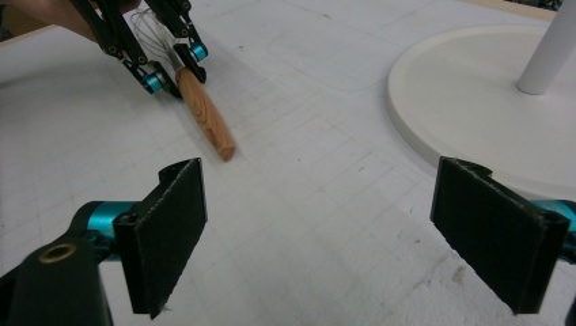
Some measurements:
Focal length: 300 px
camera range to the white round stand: 0.22 meters
